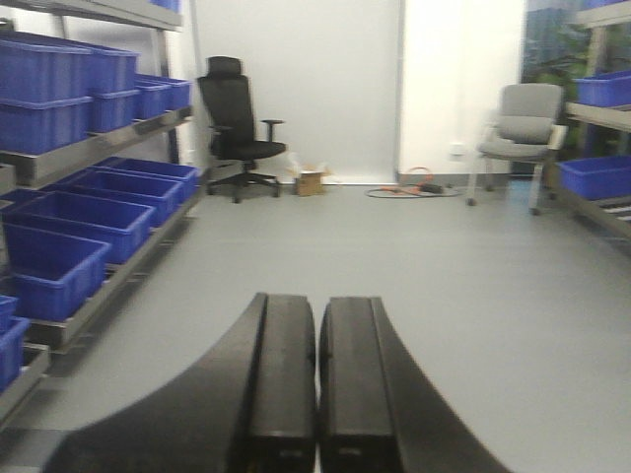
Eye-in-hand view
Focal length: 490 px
depth of the spot at pixel <244, 78>
I need it in meters. No need to be exact. Use a full sentence.
=> Measured from the camera, the spot at pixel <244, 78> is 4.0 m away.
Can you tell if the spot at pixel <142, 356> is more than 1 m away from the camera? (Y/N)
=> Y
distance camera the spot at pixel <104, 208>
I need it in meters. No need to be exact. Use a full sentence.
=> By my estimate, the spot at pixel <104, 208> is 2.4 m from the camera.
